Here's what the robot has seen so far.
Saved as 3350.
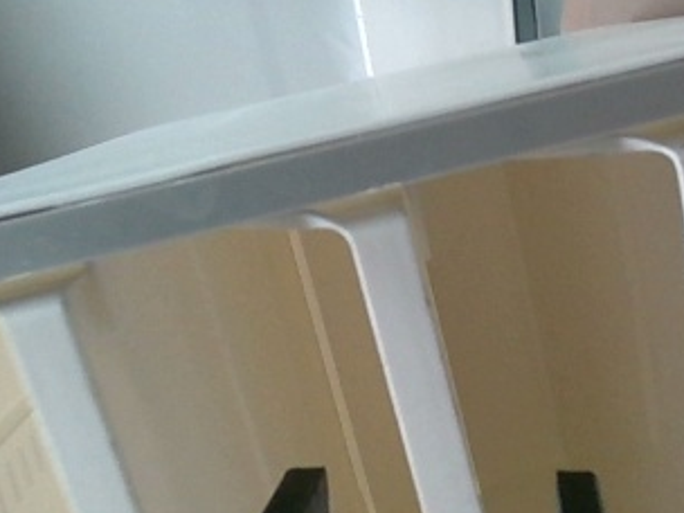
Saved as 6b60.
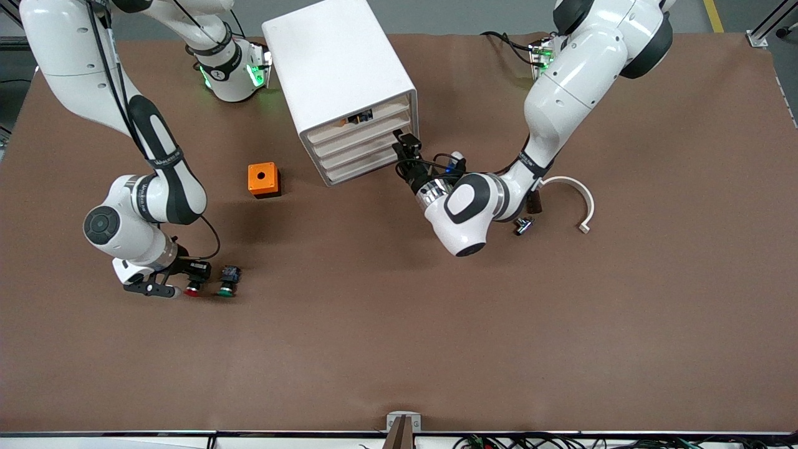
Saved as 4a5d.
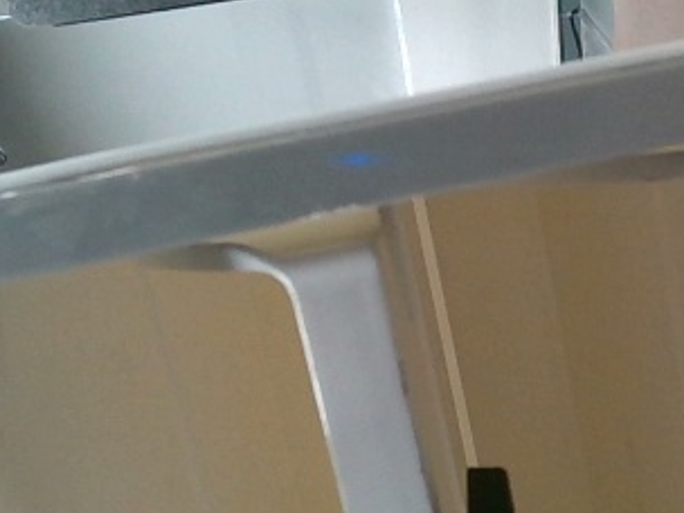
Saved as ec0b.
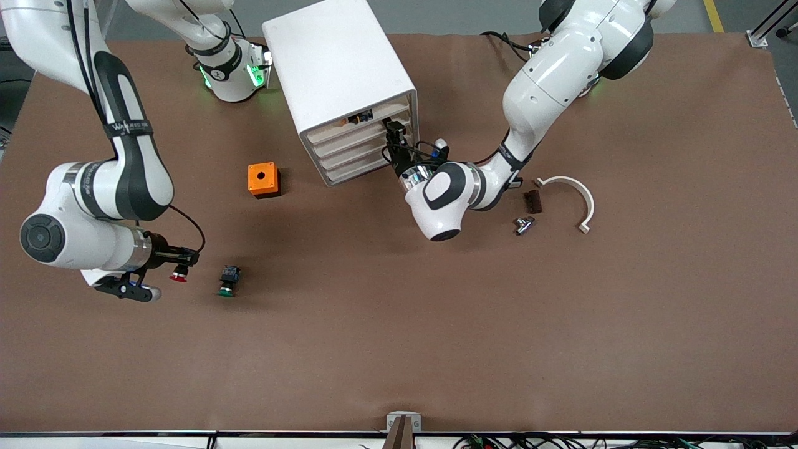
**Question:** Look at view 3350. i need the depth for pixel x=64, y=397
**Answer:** ~17.8 cm

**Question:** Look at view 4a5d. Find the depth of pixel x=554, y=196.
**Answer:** ~26.4 cm

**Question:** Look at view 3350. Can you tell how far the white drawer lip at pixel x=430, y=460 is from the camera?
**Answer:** ~17.9 cm

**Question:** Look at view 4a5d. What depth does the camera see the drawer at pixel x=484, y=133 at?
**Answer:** ~10.5 cm

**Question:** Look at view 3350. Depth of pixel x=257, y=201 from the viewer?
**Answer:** ~16.3 cm

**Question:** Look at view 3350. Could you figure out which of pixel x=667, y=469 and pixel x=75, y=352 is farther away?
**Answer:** pixel x=667, y=469

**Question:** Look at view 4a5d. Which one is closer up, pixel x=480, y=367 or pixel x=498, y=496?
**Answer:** pixel x=498, y=496

